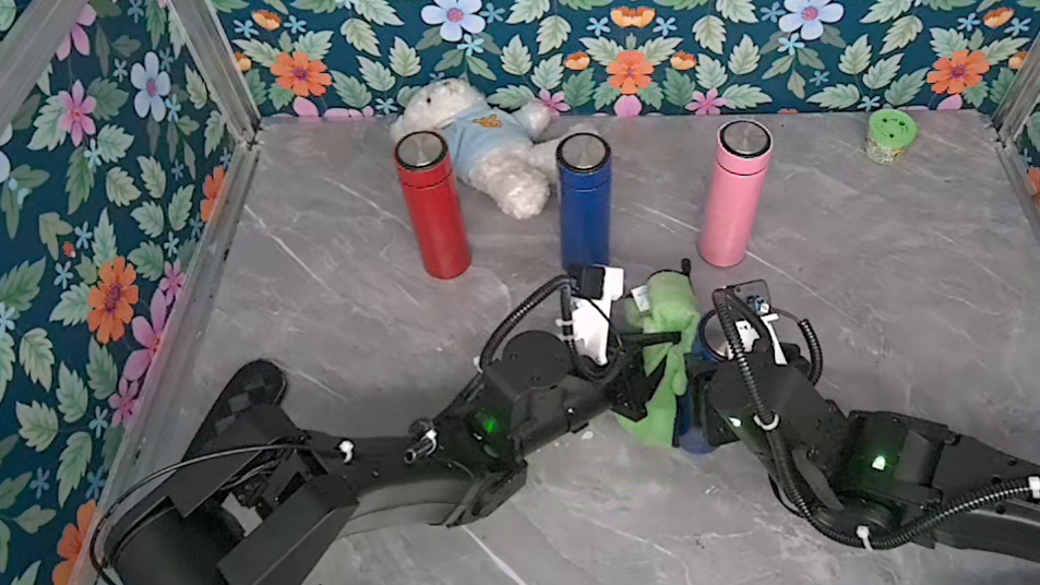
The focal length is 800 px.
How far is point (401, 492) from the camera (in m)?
0.544
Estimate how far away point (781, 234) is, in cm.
109.6
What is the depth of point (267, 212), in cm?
112.8
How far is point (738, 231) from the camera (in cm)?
101.8
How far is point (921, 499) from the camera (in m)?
0.529
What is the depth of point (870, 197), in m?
1.133
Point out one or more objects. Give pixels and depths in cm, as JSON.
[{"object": "red thermos", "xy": [428, 171], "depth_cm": 89.0}, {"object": "white teddy bear plush", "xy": [499, 152], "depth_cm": 107.8}]
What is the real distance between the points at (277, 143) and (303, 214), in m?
0.166
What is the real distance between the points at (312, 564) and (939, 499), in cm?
39.4
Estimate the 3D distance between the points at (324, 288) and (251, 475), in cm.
56.3
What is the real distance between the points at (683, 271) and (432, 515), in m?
0.393
